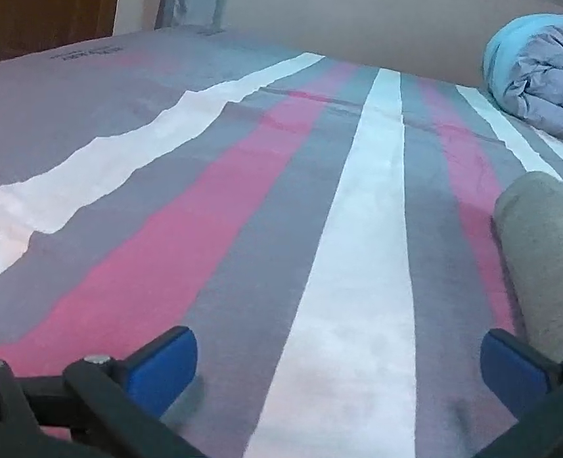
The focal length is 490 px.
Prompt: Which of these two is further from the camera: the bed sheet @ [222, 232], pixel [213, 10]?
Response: I think pixel [213, 10].

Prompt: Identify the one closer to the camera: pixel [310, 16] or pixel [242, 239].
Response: I'd say pixel [242, 239].

